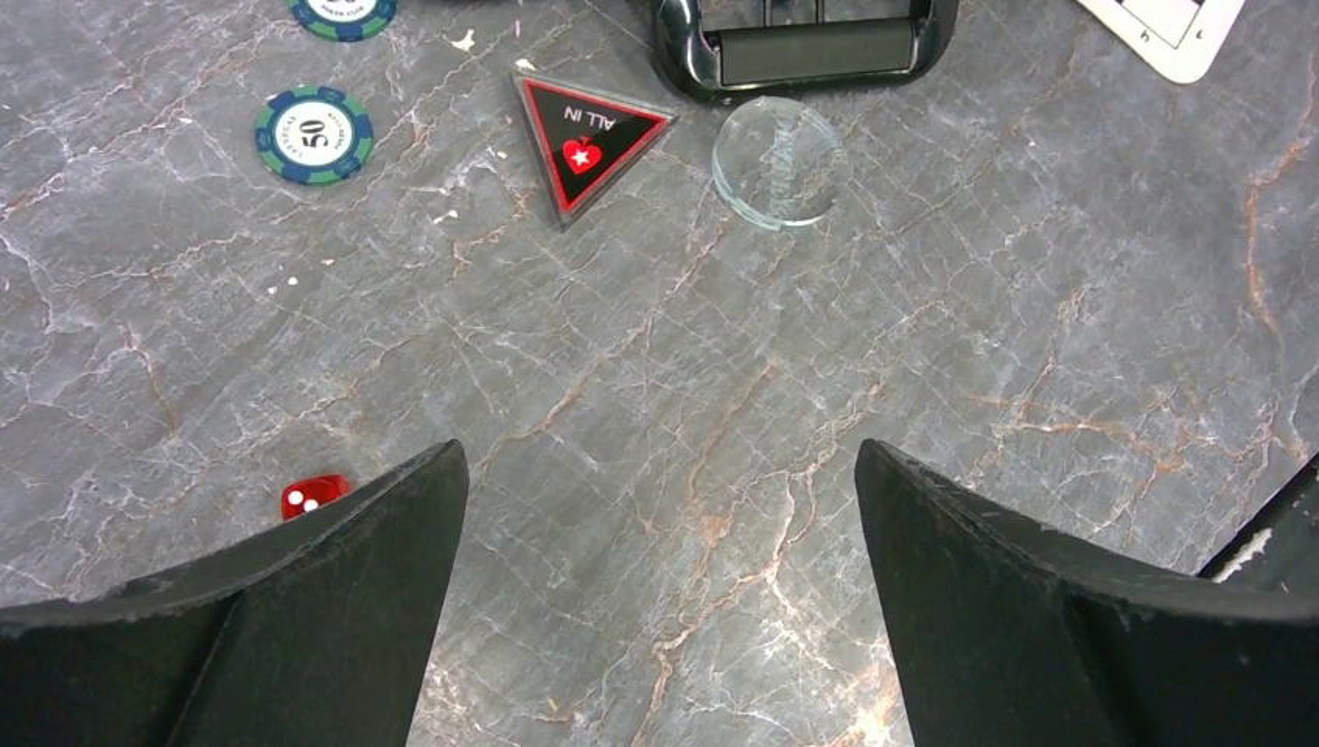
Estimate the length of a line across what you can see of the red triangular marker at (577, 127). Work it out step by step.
True size ≈ 5.5 cm
Edge pixels: (527, 75), (622, 174)
Size in pixels = √((622 − 527)² + (174 − 75)²) = 137 px
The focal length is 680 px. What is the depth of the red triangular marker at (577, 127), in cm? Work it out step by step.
Depth = focal length × true size ÷ size in pixels = 680 × 5.5 ÷ 137 = 27.3 cm
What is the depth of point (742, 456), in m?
0.26
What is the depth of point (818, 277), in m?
0.28
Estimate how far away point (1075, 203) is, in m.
0.31
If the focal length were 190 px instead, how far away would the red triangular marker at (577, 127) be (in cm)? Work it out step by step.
Depth = focal length × true size ÷ size in pixels = 190 × 5.5 ÷ 137 = 7.6 cm
